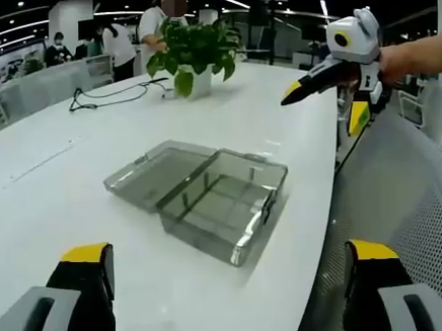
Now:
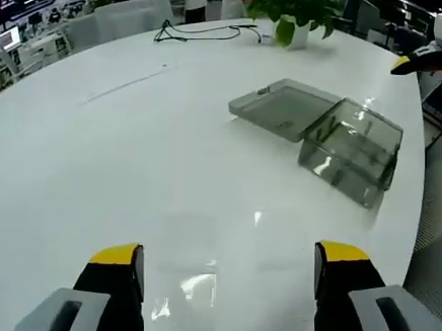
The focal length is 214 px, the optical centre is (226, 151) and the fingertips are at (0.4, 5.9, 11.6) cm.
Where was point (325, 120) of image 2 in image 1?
[193, 182]
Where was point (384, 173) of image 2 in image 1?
[258, 226]
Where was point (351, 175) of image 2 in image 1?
[210, 241]
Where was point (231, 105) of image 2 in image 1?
[106, 183]
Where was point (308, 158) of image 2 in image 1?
[173, 227]
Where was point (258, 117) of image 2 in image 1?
[127, 193]
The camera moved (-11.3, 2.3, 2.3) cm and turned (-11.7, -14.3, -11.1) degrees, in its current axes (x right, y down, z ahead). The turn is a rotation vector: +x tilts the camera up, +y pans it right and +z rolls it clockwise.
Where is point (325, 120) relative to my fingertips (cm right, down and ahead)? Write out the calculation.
Same point in image 1: (193, 182)
Lens distortion: too large to triangulate
Estimated depth ≈ 27.8 cm
Right of the camera ≈ 14.0 cm
Down from the camera ≈ -4.4 cm
Offset = (right, down, depth) - fingertips = (14.0, -4.4, 27.8) - (0.4, 5.9, 11.6) = (13.6, -10.3, 16.2) cm
Would closing now pinch that exact spot? no
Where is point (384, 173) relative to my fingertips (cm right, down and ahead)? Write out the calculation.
Same point in image 1: (258, 226)
Lens distortion: too large to triangulate
Estimated depth ≈ 22.4 cm
Right of the camera ≈ 20.7 cm
Down from the camera ≈ 2.9 cm
Offset = (right, down, depth) - fingertips = (20.7, 2.9, 22.4) - (0.4, 5.9, 11.6) = (20.3, -3.0, 10.8) cm
Would closing now pinch that exact spot? no
